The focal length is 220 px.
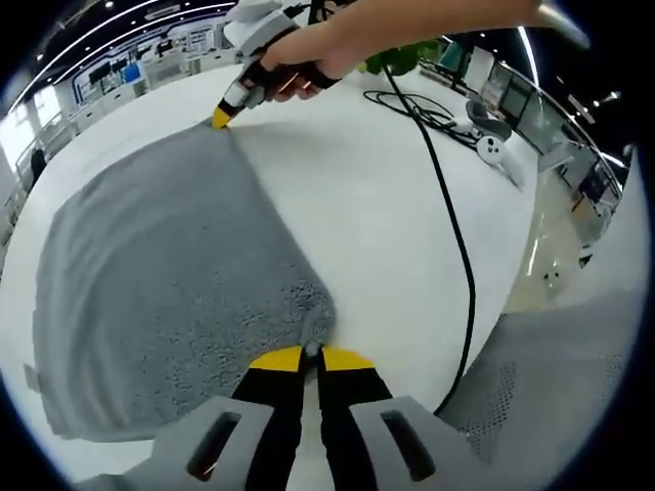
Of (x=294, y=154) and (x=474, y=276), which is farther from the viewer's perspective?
(x=294, y=154)

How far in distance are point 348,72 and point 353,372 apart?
0.845ft

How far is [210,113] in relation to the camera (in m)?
0.308

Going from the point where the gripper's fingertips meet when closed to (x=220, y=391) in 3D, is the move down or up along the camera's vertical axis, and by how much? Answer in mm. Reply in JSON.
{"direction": "down", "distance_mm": 28}

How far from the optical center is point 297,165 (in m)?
0.223

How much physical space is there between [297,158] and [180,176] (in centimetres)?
13.1

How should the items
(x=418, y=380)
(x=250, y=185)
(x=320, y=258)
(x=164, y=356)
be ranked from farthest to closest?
(x=250, y=185) > (x=320, y=258) > (x=418, y=380) > (x=164, y=356)

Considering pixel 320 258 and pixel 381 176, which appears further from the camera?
pixel 381 176

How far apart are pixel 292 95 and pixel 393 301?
26.2 cm

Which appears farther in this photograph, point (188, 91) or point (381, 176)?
point (188, 91)

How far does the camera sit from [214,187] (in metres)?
0.180

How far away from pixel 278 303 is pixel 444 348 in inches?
4.92

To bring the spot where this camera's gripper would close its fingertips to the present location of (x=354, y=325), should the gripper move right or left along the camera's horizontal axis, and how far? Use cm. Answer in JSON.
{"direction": "right", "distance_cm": 2.6}

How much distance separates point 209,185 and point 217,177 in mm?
14

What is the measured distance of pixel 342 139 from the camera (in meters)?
0.266

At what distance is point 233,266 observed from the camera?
139 mm

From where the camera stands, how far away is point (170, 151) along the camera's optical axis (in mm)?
207

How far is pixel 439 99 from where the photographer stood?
58.7cm

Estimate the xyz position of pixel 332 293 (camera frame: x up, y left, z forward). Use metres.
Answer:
(-0.030, -0.008, 0.147)

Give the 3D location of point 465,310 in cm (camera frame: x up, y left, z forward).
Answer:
(-5.2, -12.3, 14.8)

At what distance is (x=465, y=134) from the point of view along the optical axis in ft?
1.168

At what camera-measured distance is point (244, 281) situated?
0.134 metres

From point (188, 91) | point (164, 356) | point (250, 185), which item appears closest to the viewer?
point (164, 356)

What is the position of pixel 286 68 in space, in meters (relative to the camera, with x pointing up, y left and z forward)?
(0.203, 0.038, 0.179)

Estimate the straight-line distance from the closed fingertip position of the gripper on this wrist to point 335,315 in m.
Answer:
0.020

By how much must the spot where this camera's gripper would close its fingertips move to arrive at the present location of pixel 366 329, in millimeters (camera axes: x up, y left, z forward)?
(-4, -34, 11)

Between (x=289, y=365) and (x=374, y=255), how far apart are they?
11.0cm
